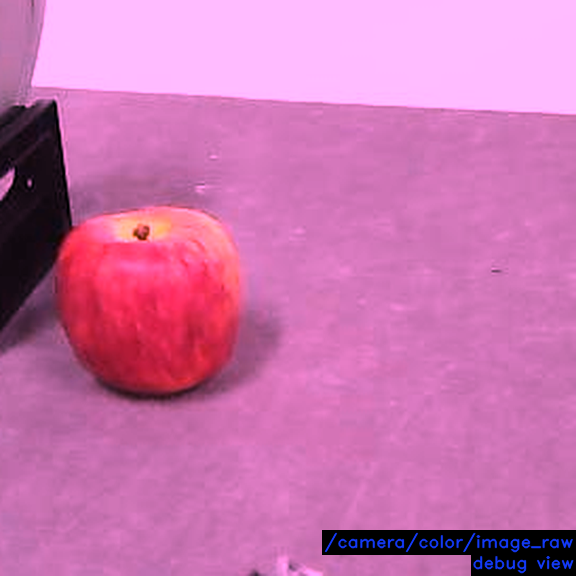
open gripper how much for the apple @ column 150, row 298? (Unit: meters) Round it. That'd be about 0.07 m.
